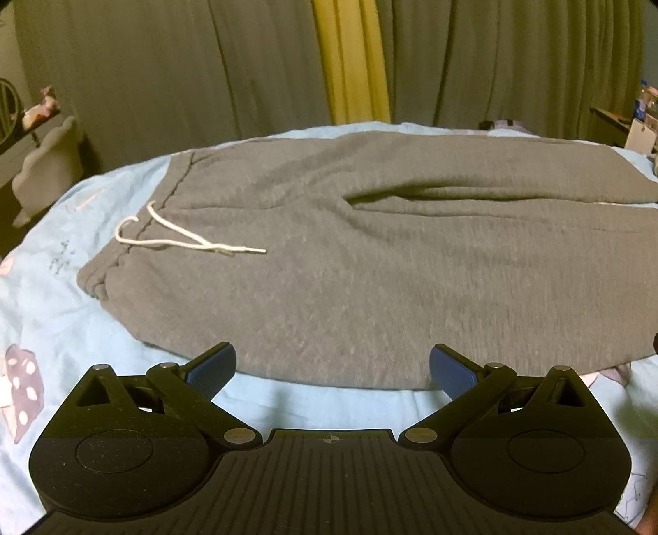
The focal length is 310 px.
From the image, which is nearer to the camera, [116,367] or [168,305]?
[116,367]

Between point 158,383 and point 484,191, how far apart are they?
37.9 cm

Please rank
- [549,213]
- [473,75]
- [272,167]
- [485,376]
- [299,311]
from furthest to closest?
1. [473,75]
2. [272,167]
3. [549,213]
4. [299,311]
5. [485,376]

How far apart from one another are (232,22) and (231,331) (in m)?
1.186

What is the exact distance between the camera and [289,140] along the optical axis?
18.61 inches

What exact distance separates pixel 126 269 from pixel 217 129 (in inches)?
42.17

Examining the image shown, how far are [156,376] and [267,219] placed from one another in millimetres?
275

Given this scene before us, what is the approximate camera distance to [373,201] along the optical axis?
0.338 metres

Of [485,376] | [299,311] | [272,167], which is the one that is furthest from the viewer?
[272,167]

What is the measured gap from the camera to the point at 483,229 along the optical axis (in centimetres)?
29.4

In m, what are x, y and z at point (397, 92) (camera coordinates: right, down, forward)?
(0.260, -0.684, 1.017)

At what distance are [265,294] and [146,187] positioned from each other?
14.71 inches

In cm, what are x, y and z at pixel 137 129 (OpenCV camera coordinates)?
(-91.6, -66.0, 111.3)

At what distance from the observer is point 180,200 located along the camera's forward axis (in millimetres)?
376

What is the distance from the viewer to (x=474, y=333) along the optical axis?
0.213m

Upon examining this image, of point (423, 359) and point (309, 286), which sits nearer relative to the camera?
point (423, 359)

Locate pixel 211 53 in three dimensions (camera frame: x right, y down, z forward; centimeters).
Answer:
(-47.4, -85.0, 91.0)

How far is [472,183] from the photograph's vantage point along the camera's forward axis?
34.5 centimetres

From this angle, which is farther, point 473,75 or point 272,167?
point 473,75

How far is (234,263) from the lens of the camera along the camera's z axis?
0.293 meters

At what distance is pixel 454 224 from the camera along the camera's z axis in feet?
0.993

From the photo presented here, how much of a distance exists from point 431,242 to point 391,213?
0.059 meters

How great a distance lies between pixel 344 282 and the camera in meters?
0.262
